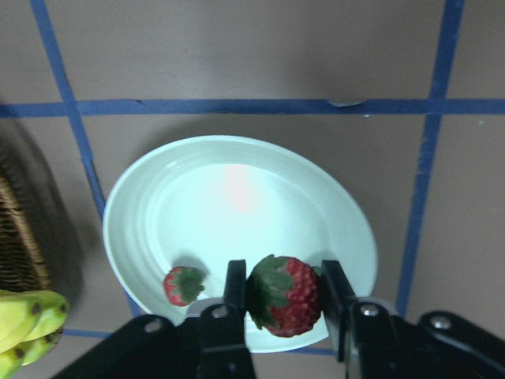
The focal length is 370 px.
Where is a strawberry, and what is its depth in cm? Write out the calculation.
Pixel: (282, 283)
Edges: (283, 257), (283, 336)
Size in pixels = 336 - 257 = 79 px
Actual size ≈ 3.0 cm
Depth = focal length * actual size / size in pixels = 370 * 3.0 / 79 = 14.1 cm
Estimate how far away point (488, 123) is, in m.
0.23
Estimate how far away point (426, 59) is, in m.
0.21
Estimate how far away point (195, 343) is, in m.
0.10
